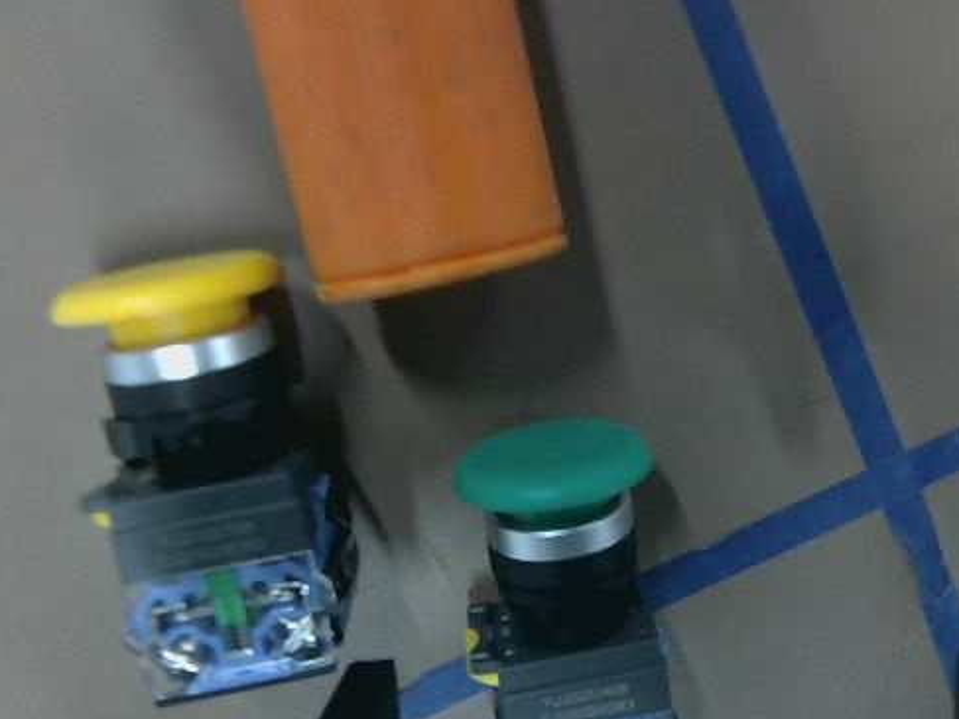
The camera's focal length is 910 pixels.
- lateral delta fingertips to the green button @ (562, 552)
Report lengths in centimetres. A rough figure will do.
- left: 2 cm
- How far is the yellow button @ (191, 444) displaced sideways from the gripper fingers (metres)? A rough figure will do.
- left: 0.08 m
